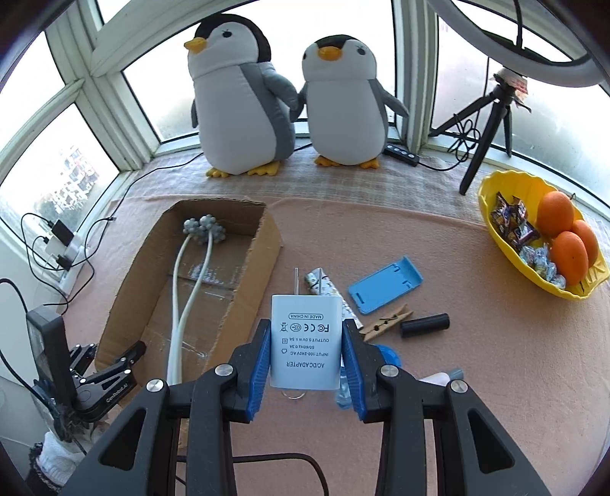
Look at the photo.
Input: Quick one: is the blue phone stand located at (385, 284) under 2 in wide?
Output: yes
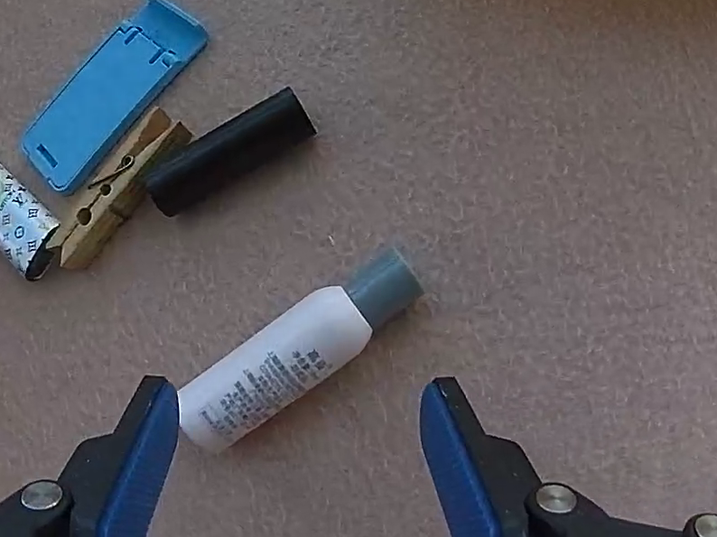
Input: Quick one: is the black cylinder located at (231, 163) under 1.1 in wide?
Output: yes
